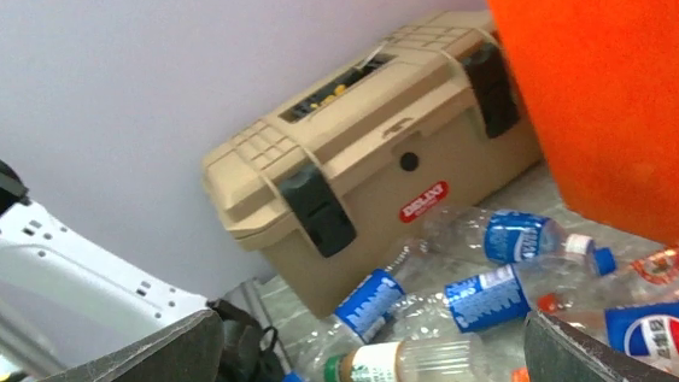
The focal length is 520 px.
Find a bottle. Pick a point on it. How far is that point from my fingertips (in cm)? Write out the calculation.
Where the fingertips would meet: at (372, 322), depth: about 14.9 cm
Bottle: at (438, 364), depth: about 49.8 cm
Forward = object depth - fingertip depth = 49.8 - 14.9 = 34.9 cm
Right of the fingertips: about 4.9 cm
Down from the fingertips: about 8.4 cm
Distance = sqrt(forward^2 + right^2 + down^2) = sqrt(34.9^2 + 4.9^2 + 8.4^2) = 36.2 cm
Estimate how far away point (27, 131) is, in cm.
64.9
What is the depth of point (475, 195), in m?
0.723
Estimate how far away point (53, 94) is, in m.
0.645
